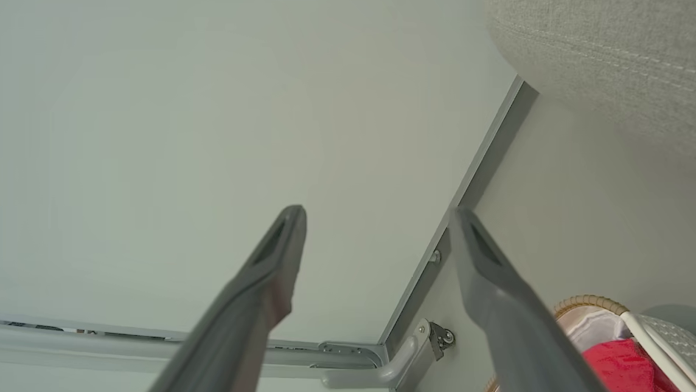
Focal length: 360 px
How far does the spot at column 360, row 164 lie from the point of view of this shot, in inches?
Approximately 27 in.
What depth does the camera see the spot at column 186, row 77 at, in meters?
Approximately 0.56 m.
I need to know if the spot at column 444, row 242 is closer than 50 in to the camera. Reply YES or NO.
YES.
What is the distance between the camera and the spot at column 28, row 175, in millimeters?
Approximately 594 mm.
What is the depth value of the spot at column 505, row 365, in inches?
Approximately 3 in.
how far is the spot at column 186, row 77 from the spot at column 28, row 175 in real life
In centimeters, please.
Approximately 31 cm.
